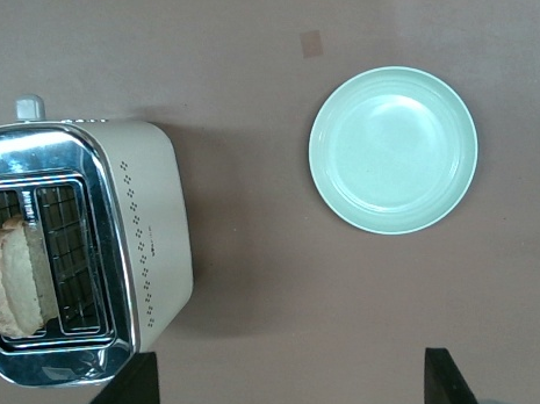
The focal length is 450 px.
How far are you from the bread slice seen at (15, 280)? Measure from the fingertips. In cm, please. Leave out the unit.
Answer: 32.9
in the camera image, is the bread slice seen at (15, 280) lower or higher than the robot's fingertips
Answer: Higher.
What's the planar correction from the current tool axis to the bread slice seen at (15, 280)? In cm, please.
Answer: 25.1 left, 3.3 down
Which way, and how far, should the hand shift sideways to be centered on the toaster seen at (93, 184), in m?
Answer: 0.189 left
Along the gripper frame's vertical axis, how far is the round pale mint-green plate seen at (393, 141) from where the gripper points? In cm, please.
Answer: 8.7 up
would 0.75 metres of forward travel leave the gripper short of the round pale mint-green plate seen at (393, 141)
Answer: No.
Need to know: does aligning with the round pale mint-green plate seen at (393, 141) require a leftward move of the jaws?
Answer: No.
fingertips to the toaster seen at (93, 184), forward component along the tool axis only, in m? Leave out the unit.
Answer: 0.228
